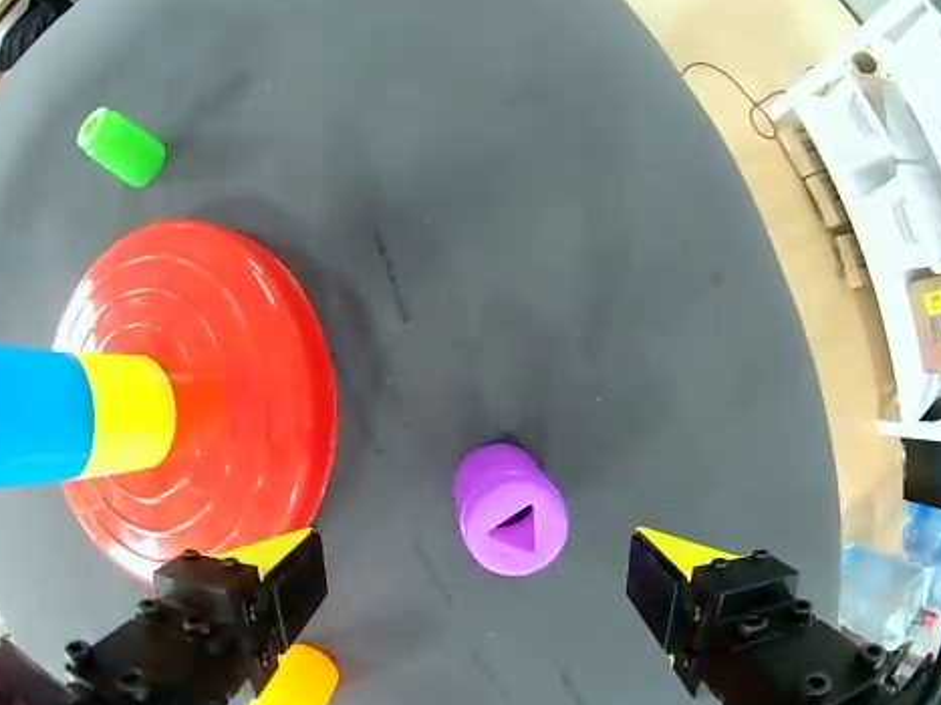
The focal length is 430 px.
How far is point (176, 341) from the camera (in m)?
0.14
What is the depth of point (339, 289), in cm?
16.3
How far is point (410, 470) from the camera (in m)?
0.17
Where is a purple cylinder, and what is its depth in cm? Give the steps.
Location: (512, 520)
Edge pixels: (461, 533), (555, 486)
Size in the image = √((555 − 461)² + (533 − 486)²) = 105 px
Actual size ≈ 3.0 cm
Depth = focal length × actual size ÷ size in the image = 430 × 3.0 ÷ 105 = 12.3 cm
